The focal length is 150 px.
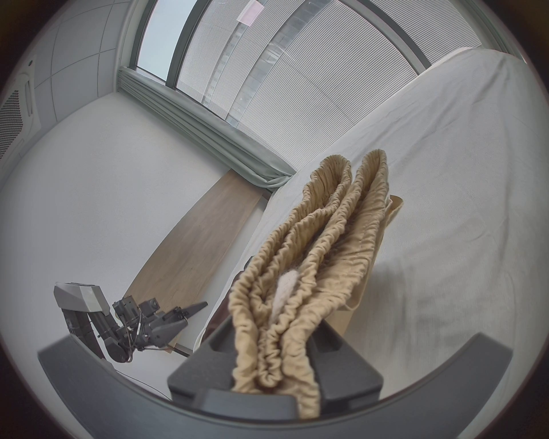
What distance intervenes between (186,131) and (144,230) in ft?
3.18

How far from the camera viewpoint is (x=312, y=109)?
934 mm

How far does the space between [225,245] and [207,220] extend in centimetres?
22.8

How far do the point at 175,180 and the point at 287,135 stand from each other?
3.275ft

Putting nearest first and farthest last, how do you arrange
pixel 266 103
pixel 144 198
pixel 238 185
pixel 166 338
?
pixel 166 338 → pixel 144 198 → pixel 266 103 → pixel 238 185

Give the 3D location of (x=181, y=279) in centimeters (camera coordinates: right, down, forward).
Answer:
(-56.1, 35.9, 76.9)

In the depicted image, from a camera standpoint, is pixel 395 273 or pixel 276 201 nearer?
pixel 395 273

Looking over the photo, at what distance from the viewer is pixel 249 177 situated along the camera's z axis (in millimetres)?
1296

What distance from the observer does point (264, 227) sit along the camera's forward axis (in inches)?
36.98

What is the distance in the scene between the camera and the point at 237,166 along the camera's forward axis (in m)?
1.26

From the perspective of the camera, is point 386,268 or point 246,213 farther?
point 246,213

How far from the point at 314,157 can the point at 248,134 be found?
2.098 ft

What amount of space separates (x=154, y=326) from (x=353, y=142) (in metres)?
0.96

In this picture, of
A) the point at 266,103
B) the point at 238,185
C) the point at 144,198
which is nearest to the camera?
the point at 144,198

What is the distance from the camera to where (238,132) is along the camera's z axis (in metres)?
1.13

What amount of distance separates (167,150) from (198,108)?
18.31 inches

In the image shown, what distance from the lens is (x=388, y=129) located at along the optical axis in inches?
16.79

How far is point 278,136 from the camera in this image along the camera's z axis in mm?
1177

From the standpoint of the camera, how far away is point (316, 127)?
1.02 meters

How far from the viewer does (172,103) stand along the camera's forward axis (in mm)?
979

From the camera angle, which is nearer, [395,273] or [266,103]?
[395,273]

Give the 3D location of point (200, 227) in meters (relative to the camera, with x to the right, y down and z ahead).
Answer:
(-0.514, 0.056, 0.974)

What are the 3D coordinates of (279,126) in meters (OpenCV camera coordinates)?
(0.044, -0.779, 1.108)
